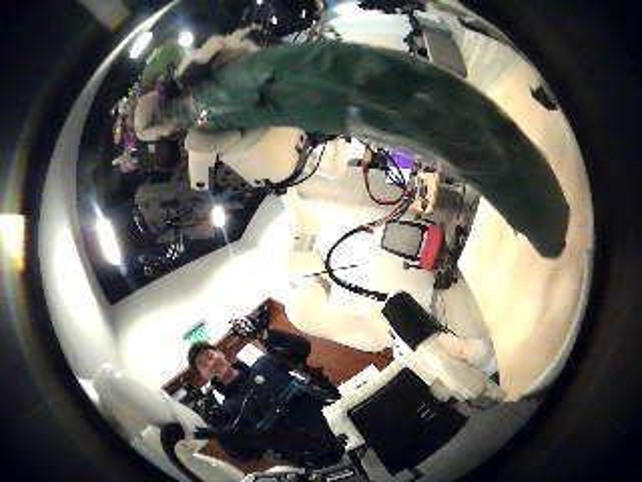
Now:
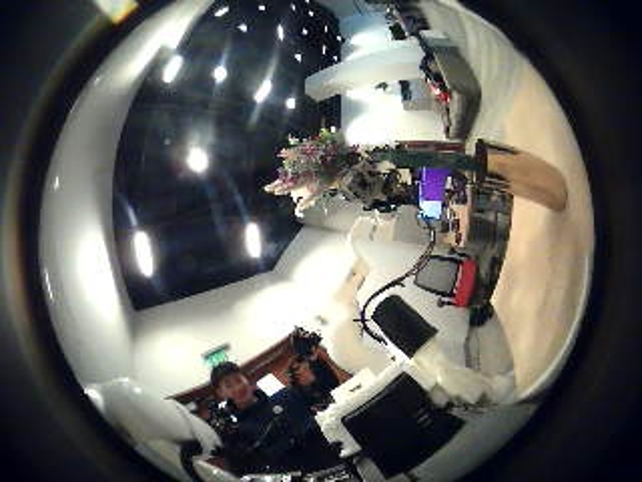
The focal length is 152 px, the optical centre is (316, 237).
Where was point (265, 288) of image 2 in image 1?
[235, 259]
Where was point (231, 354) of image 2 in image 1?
[208, 330]
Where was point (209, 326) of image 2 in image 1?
[183, 305]
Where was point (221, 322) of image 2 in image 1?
[194, 299]
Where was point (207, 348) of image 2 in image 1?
[185, 328]
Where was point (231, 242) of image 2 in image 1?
[195, 214]
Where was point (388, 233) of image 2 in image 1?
[354, 192]
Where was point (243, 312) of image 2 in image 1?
[215, 286]
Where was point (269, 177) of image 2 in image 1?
hidden
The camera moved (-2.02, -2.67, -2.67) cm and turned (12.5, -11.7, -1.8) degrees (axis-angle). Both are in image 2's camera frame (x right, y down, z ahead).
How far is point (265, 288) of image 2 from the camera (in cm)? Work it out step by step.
Same point in image 1: (235, 259)
Lens distortion: too large to triangulate
Depth ~ 294.1 cm
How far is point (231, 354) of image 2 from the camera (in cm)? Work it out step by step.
Same point in image 1: (208, 330)
Lens distortion: too large to triangulate
Depth ~ 142.0 cm
